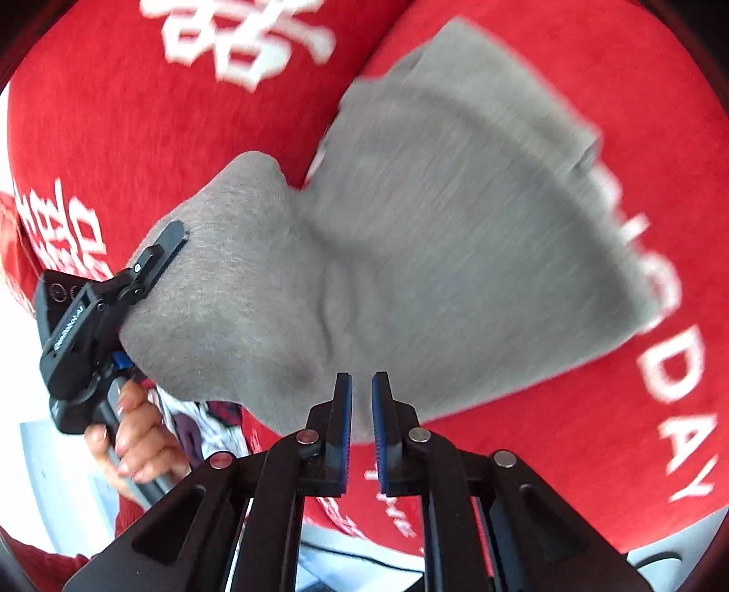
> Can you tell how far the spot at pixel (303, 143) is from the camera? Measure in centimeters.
The spot at pixel (303, 143) sits about 27.8 centimeters away.
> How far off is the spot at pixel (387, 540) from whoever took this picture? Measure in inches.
It's roughly 11.7 inches from the lens.
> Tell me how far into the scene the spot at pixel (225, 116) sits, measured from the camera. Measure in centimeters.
20.0 centimeters or so.
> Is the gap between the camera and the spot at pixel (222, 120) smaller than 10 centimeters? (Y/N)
N
